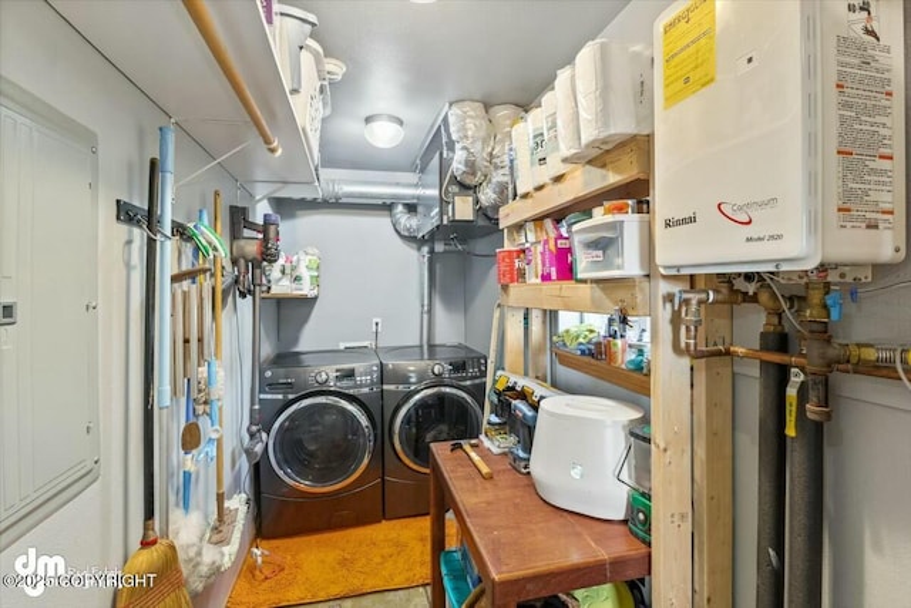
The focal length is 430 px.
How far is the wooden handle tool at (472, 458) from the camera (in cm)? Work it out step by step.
Opposite edges: (453, 442), (493, 478)
Real span across the view: about 22.0 cm
Span in pixels = sqrt((493 - 453)^2 + (478 - 442)^2) = 54 px
Depth = focal length * real span / span in pixels = 430 * 22.0 / 54 = 175.2 cm
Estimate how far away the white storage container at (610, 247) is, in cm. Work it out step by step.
Opposite edges: (571, 245), (650, 245)
Real span across the view: about 22.4 cm
Span in pixels = 650 - 571 = 79 px
Depth = focal length * real span / span in pixels = 430 * 22.4 / 79 = 121.9 cm
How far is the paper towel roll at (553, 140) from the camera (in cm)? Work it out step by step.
Opposite edges: (544, 94), (559, 177)
Real span across the view: about 29.7 cm
Span in pixels = sqrt((559 - 544)^2 + (177 - 94)^2) = 84 px
Depth = focal length * real span / span in pixels = 430 * 29.7 / 84 = 152.0 cm
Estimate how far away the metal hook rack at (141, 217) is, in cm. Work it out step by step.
Opposite edges: (116, 210), (191, 235)
Real span across the view: about 21.5 cm
Span in pixels = sqrt((191 - 116)^2 + (235 - 210)^2) = 79 px
Depth = focal length * real span / span in pixels = 430 * 21.5 / 79 = 117.0 cm
